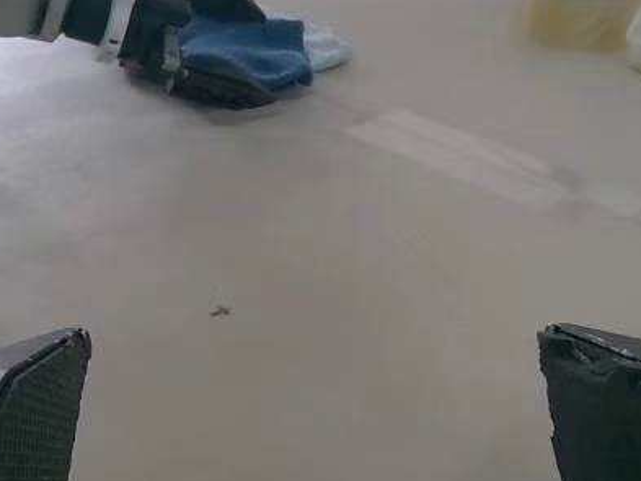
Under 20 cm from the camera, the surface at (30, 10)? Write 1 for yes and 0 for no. 0
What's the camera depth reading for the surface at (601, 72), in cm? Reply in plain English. The surface at (601, 72) sits about 55.7 cm away.
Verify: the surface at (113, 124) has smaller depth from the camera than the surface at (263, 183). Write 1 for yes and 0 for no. 0
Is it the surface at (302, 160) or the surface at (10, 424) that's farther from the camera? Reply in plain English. The surface at (302, 160) is further away.
